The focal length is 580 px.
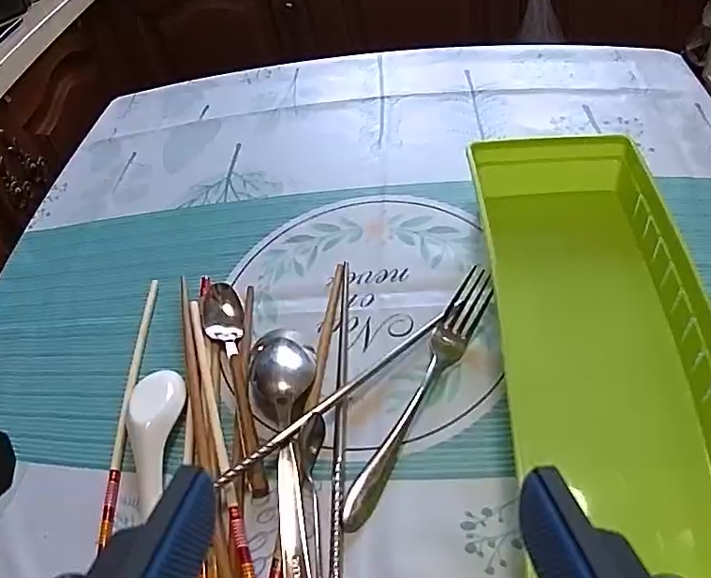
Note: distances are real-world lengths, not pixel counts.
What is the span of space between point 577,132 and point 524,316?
0.209 meters

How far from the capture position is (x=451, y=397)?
0.305 m

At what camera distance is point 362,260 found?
0.384 metres

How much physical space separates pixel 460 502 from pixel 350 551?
0.059m

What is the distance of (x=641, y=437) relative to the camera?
263mm

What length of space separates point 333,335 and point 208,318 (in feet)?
0.269

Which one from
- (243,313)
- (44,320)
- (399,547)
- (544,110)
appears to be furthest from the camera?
(544,110)

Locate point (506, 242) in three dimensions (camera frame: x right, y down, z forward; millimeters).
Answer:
(99, -32, 368)

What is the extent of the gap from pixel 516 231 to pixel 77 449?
0.320m

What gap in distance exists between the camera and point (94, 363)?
36.6 cm

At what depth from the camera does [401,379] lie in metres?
0.318

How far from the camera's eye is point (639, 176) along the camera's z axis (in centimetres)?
34.2

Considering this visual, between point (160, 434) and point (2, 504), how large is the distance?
13.2 cm

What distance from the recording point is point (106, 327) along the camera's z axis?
0.387 metres

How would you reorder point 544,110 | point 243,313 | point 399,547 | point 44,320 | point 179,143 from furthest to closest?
1. point 179,143
2. point 544,110
3. point 44,320
4. point 243,313
5. point 399,547

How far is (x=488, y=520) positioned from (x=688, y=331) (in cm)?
15.2

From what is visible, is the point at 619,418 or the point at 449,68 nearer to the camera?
the point at 619,418

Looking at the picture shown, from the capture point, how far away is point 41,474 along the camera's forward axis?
1.026 ft

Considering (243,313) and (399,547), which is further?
(243,313)

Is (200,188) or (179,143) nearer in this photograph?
(200,188)

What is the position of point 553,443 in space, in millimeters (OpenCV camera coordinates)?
(101, 78, 272)

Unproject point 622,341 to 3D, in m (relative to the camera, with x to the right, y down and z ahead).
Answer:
(0.153, 0.029, 0.303)

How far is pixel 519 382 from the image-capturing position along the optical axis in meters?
0.299
